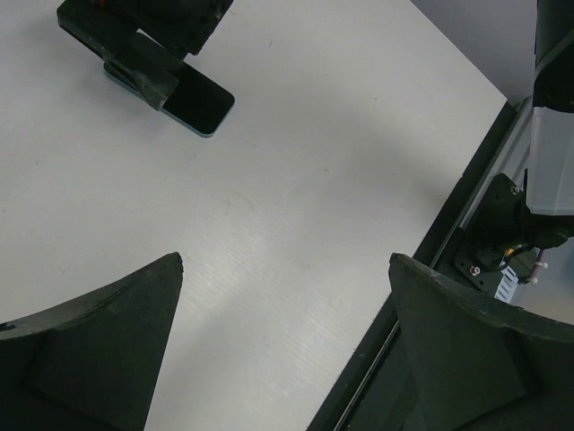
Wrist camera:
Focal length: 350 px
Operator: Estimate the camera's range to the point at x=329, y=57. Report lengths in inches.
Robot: 20.4 in
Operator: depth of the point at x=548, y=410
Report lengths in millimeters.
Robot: 62 mm
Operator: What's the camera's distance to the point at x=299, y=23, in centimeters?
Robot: 51.4 cm
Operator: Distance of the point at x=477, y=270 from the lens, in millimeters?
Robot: 497 mm
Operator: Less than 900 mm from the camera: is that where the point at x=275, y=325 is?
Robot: yes
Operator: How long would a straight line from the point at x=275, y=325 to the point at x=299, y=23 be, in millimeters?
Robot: 425 mm
